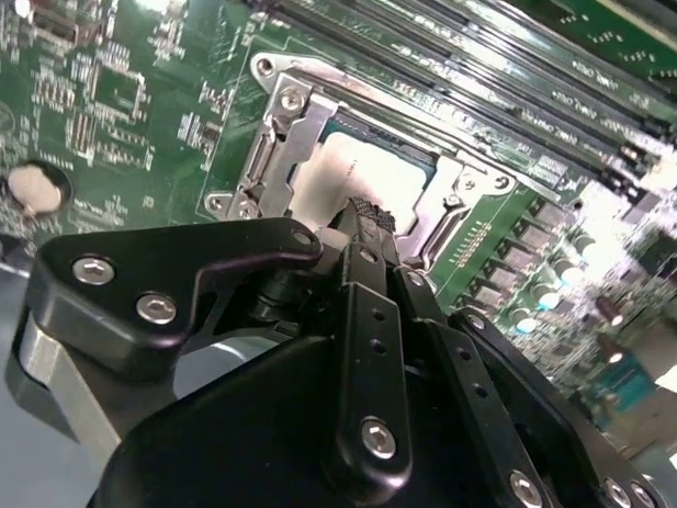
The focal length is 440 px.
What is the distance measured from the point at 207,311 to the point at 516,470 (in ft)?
0.213

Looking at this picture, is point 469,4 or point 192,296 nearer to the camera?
point 192,296

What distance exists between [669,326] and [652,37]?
123 millimetres

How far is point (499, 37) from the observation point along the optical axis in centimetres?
13.5

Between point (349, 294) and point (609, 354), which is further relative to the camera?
point (609, 354)

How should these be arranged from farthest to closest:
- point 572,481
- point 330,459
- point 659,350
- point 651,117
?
1. point 659,350
2. point 651,117
3. point 572,481
4. point 330,459

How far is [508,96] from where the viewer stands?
0.144m

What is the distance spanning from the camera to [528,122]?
14.9 centimetres

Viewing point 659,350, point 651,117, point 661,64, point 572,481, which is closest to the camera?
point 572,481

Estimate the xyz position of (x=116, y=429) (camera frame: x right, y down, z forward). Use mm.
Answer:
(-31, 25, 60)

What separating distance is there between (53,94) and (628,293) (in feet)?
0.785

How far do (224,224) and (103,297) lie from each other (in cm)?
3.7

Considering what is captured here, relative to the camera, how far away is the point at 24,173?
16.1cm

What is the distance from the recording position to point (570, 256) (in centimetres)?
17.7

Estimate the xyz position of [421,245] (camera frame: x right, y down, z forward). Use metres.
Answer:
(0.033, -0.004, 0.171)

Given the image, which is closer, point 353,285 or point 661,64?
point 353,285

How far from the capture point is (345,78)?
144 millimetres

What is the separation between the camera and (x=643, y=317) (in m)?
0.189

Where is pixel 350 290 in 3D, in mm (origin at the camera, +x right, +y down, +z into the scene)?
(3, 8, 96)

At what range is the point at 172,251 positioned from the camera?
0.269ft

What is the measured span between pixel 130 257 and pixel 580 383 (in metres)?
0.218

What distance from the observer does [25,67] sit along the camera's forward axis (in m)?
0.147

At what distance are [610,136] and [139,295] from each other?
0.507 ft
